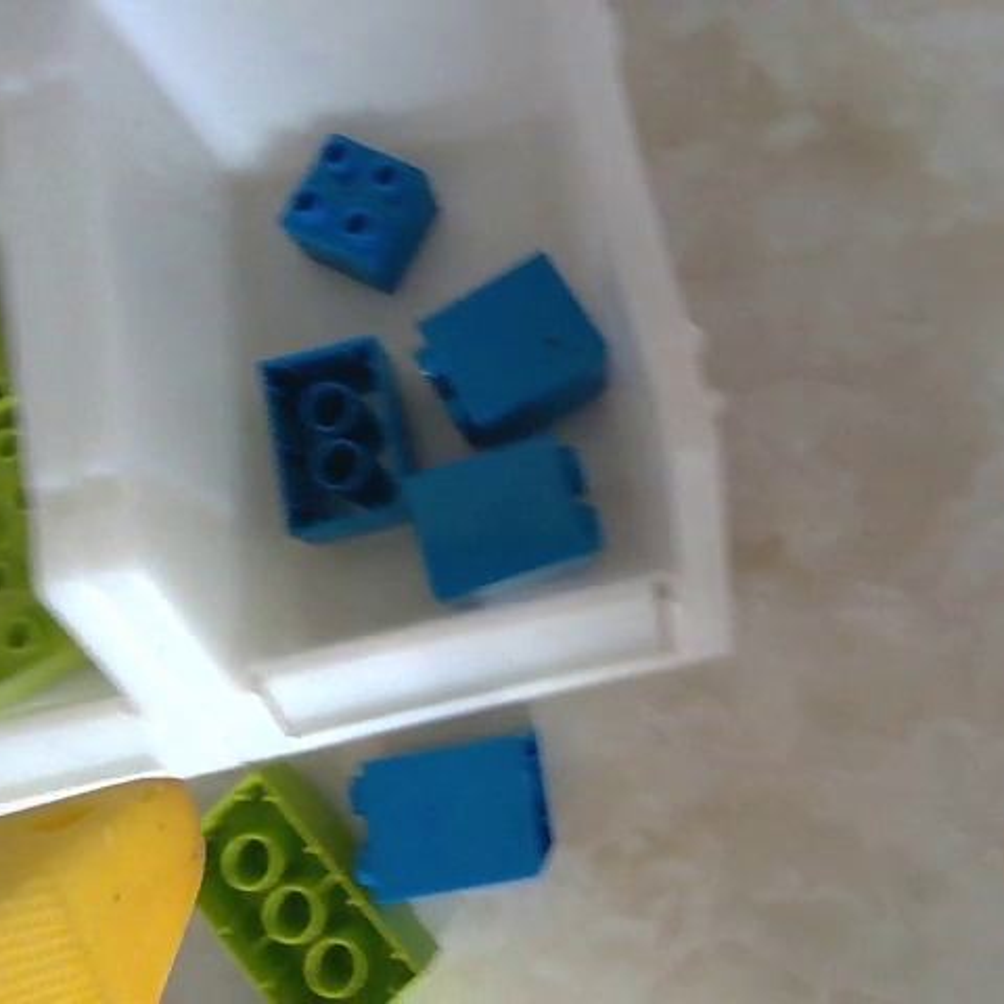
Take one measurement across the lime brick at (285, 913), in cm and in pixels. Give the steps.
True span ≈ 3.5 cm
Opposite edges: (232, 954), (352, 863)
Span in the image = √((352 - 232)² + (954 - 863)²) = 151 px
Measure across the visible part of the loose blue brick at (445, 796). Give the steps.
True span ≈ 3.2 cm
Opposite edges: (436, 747), (462, 889)
Span in the image = √((462 - 436)² + (889 - 747)²) = 144 px
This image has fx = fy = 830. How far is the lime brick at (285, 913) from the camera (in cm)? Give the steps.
Distance from the camera = focal length × true span / span in the image = 830 × 3.5 / 151 = 19.2 cm
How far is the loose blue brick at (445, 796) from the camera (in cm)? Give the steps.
Distance from the camera = focal length × true span / span in the image = 830 × 3.2 / 144 = 18.4 cm
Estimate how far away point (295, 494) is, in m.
0.211
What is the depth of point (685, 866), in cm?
21.5
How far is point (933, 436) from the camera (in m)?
0.234
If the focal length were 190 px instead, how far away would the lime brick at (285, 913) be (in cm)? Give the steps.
Distance from the camera = focal length × true span / span in the image = 190 × 3.5 / 151 = 4.4 cm
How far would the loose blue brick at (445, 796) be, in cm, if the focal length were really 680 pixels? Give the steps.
Distance from the camera = focal length × true span / span in the image = 680 × 3.2 / 144 = 15.1 cm
